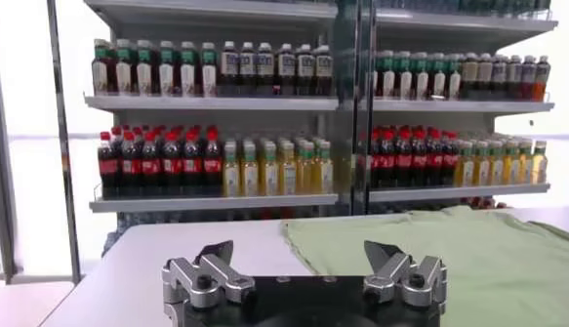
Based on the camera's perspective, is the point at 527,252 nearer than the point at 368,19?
Yes

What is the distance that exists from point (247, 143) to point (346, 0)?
0.622m

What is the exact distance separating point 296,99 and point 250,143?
9.36 inches

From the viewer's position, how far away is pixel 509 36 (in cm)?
148.2

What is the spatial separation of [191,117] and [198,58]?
328 mm

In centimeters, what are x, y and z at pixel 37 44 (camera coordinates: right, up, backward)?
(-122.5, 58.9, -157.5)

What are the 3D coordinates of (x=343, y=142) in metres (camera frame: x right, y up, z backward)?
(0.219, 0.080, -1.212)

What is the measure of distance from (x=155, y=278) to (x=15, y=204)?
169.5 cm

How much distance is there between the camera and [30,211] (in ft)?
5.460

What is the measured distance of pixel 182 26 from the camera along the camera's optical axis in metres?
1.357

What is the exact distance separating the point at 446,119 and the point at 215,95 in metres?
1.211

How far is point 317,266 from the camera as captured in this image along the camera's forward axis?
511 millimetres

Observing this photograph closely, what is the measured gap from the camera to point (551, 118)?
78.98 inches

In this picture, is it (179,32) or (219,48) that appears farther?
(179,32)

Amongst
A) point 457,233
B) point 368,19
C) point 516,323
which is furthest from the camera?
point 368,19

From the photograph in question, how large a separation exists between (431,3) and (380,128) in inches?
22.36

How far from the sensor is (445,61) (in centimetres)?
133.3

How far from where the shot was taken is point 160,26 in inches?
53.36

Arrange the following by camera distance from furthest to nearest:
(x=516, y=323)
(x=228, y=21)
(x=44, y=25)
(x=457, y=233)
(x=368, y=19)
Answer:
(x=44, y=25) > (x=228, y=21) > (x=368, y=19) > (x=457, y=233) > (x=516, y=323)

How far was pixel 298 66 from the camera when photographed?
1222 millimetres

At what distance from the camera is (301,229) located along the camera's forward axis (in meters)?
0.669

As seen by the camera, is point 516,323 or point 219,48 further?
point 219,48

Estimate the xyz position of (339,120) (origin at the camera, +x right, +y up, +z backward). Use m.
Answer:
(0.209, 0.164, -1.241)
